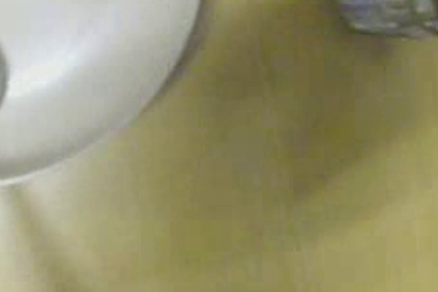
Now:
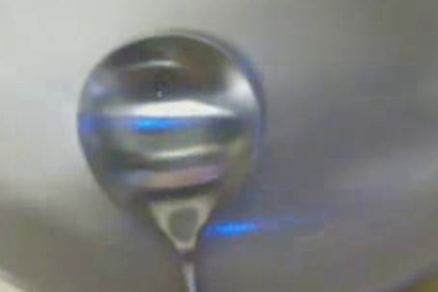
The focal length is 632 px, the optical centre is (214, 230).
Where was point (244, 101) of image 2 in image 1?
out of view
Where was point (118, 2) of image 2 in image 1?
out of view
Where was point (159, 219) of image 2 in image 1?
out of view
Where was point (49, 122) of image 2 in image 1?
out of view
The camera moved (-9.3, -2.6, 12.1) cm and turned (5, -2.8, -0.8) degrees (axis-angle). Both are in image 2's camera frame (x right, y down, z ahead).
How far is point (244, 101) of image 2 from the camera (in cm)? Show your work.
Match in image 1: out of view, so can't triangulate
Depth ≈ 15.7 cm
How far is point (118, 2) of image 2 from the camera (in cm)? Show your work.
Match in image 1: out of view, so can't triangulate
Depth ≈ 15.7 cm
